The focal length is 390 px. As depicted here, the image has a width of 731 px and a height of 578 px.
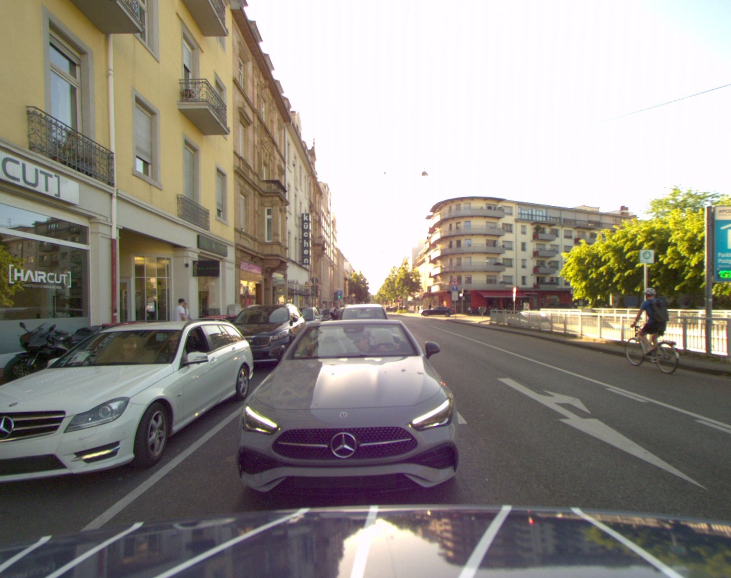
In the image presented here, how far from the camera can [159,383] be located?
440 cm

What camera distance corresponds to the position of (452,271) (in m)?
62.6

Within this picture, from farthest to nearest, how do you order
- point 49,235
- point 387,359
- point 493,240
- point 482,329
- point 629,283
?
point 493,240, point 629,283, point 482,329, point 49,235, point 387,359

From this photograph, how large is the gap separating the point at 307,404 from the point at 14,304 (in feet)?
41.1

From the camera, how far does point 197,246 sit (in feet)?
50.3

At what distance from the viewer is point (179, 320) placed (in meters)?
11.9

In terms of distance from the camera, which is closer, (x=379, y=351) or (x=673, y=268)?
(x=379, y=351)

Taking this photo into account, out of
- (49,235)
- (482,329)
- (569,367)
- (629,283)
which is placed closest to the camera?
(569,367)

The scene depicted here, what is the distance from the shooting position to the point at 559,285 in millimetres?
67645

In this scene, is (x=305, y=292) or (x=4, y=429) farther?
(x=305, y=292)

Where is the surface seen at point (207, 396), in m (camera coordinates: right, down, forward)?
(-2.12, 1.46, 5.28)

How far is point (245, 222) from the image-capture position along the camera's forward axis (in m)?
21.7

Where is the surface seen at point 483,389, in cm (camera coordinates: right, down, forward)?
(230, 195, 748)

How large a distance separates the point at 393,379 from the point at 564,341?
1444cm

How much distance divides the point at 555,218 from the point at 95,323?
2809 inches

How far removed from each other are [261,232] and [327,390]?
21.8 metres

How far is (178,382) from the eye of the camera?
184 inches

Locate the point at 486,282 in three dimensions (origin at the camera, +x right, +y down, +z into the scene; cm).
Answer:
(1910, -91, 6117)

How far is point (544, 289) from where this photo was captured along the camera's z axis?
217 ft

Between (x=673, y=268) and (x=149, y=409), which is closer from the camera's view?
(x=149, y=409)

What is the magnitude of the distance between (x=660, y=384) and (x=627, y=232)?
25.6 metres

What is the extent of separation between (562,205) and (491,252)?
17.2 metres

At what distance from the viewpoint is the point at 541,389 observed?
739 centimetres
